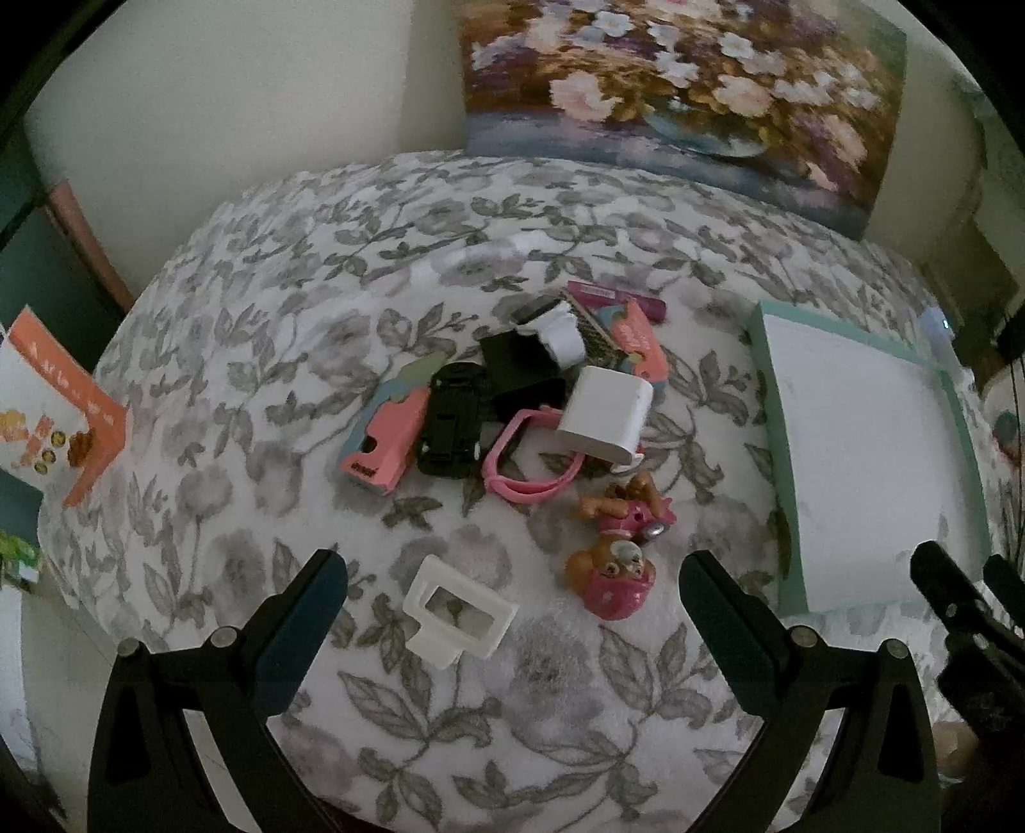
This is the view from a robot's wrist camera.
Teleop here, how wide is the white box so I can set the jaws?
4.2 cm
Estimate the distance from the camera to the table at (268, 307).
32.2 cm
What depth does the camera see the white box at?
19.9 cm
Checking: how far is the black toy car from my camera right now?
22.3 cm
